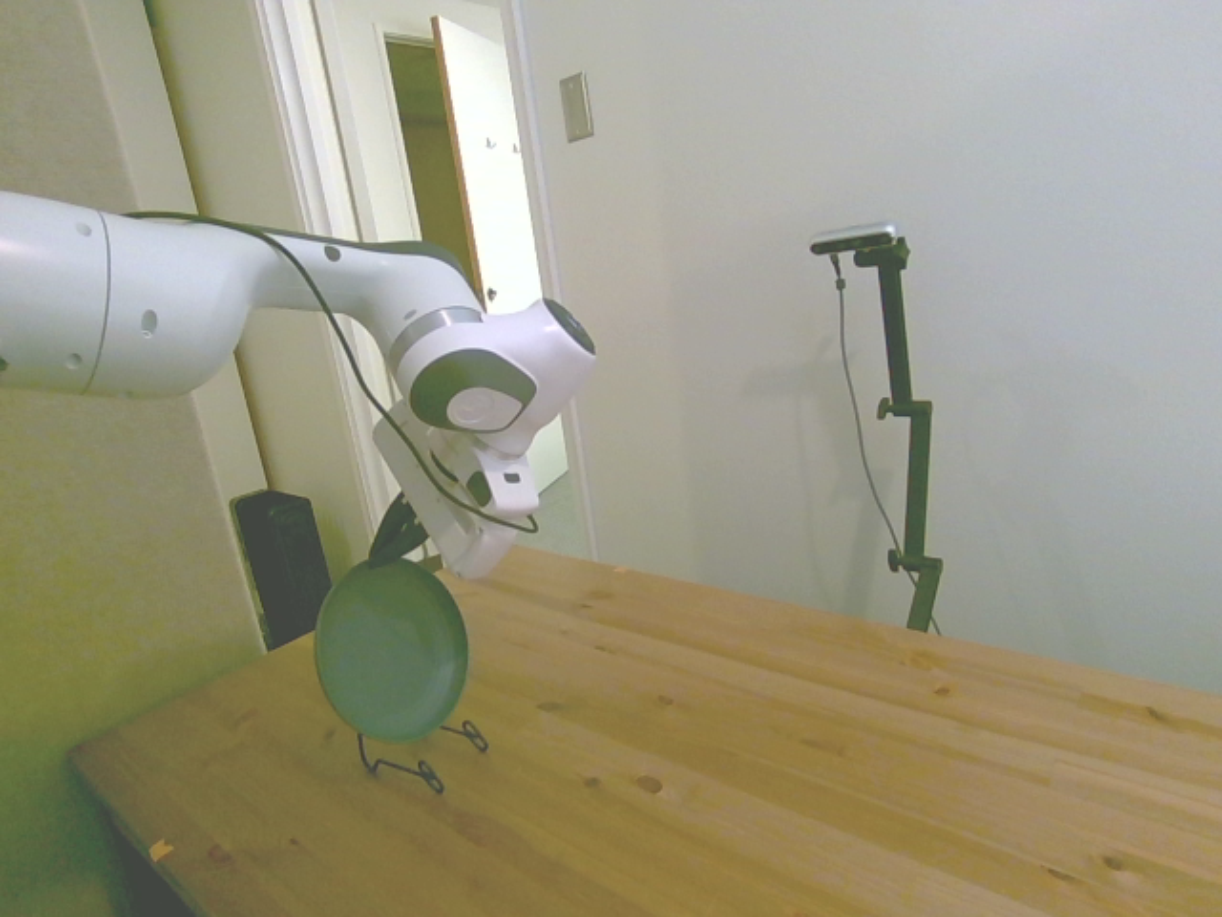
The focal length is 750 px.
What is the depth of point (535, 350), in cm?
63.1
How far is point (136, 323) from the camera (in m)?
0.419
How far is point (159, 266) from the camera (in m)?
0.428
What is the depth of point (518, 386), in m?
0.621
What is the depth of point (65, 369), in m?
0.415
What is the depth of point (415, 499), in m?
0.754
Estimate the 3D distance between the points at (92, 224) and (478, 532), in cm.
38.3
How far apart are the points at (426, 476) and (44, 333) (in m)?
0.378
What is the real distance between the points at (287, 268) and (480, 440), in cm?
21.5
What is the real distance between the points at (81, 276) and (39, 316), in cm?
2.9
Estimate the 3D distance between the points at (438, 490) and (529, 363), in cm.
18.3
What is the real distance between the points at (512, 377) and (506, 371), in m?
0.008
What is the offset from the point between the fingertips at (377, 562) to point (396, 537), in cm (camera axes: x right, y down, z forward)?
3.0, -3.0, -3.2
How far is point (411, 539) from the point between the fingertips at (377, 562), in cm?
6.8
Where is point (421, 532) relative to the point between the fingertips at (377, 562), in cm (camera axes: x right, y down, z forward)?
6.0, -3.8, -5.0
